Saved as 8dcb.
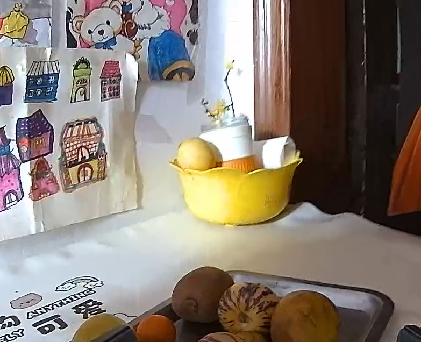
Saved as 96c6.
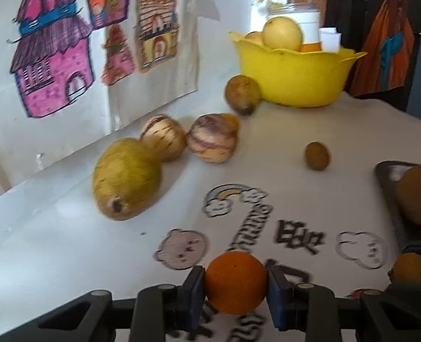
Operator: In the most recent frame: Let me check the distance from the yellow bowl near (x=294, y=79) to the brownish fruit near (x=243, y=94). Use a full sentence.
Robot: The distance from the yellow bowl near (x=294, y=79) to the brownish fruit near (x=243, y=94) is 0.076 metres.
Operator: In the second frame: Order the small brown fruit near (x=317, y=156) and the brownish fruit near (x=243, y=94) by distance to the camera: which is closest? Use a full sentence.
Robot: Of the two, the small brown fruit near (x=317, y=156) and the brownish fruit near (x=243, y=94), the one nearest the camera is the small brown fruit.
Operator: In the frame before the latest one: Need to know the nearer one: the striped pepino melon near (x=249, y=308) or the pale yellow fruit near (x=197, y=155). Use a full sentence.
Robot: Out of the striped pepino melon near (x=249, y=308) and the pale yellow fruit near (x=197, y=155), closest to the camera is the striped pepino melon.
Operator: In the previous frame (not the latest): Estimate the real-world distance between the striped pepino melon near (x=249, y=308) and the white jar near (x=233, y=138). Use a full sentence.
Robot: distance from the striped pepino melon near (x=249, y=308) to the white jar near (x=233, y=138) is roughly 0.345 metres
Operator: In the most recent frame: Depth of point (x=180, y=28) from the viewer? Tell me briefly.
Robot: The distance between the lens and point (x=180, y=28) is 0.349 metres.
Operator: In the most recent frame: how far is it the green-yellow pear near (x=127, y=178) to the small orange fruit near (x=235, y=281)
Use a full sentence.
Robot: distance from the green-yellow pear near (x=127, y=178) to the small orange fruit near (x=235, y=281) is roughly 0.107 metres
